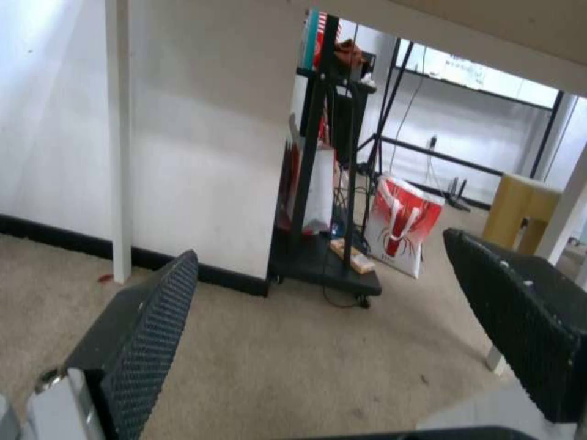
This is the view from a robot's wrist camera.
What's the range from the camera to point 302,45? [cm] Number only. 93.6
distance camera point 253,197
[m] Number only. 0.872
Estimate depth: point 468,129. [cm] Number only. 284.1
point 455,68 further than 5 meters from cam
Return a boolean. false
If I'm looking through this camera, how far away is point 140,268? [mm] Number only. 922
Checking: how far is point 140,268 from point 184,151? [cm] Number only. 32.2
